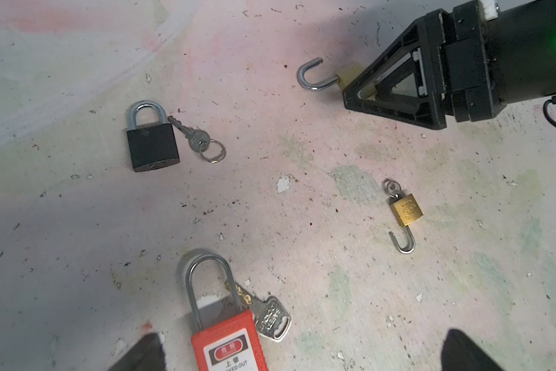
**Question:** If the key at pixel (273, 318) were shoved sideways into the black padlock at pixel (152, 142), which side of the key at pixel (273, 318) would take the hit, right or left, as the camera sees it?
**Answer:** Left

**Question:** If the key at pixel (273, 318) and the black padlock at pixel (152, 142) swapped places, which one would move rightward in the picture, the key at pixel (273, 318) or the black padlock at pixel (152, 142)?
**Answer:** The black padlock

**Question:** To close up the packing gap between the gripper and the red padlock at pixel (230, 363), which direction should the red padlock at pixel (230, 363) be pushed, as seen from the camera, right or left?
**Answer:** Right

